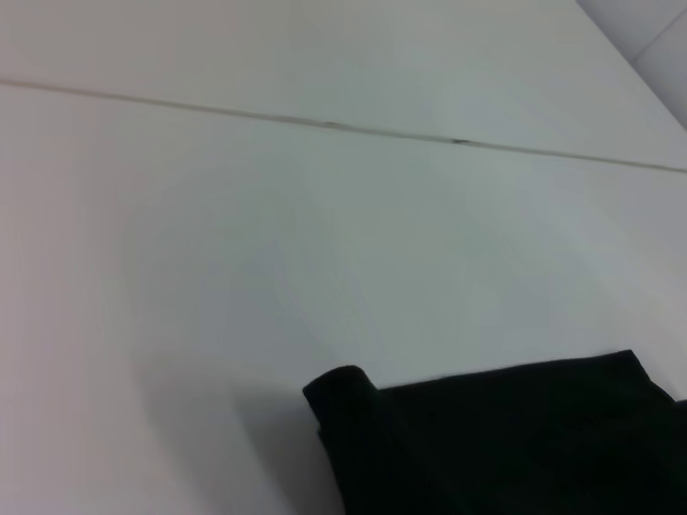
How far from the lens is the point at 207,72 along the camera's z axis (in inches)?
12.86

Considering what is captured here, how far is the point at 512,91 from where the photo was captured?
21.08 inches

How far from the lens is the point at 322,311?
0.888ft

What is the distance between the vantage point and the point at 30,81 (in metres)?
0.26

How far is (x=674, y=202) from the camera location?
1.950 feet

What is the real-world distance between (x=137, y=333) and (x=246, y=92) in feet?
0.53

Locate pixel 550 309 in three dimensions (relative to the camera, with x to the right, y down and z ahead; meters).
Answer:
(0.120, 0.027, 0.368)

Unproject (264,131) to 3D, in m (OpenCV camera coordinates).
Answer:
(-0.036, -0.065, 0.325)

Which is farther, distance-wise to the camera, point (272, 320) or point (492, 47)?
point (492, 47)

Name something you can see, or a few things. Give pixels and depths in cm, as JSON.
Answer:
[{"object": "shirt", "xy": [515, 440], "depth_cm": 27.7}]

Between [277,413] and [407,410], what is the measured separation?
0.191 ft

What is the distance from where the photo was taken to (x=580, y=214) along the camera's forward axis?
1.533ft

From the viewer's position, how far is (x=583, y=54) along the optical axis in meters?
0.71

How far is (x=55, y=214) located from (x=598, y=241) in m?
0.36

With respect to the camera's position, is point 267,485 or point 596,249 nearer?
point 267,485

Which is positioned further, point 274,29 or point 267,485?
point 274,29

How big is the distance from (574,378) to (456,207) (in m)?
0.12

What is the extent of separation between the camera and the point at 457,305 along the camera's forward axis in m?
0.32
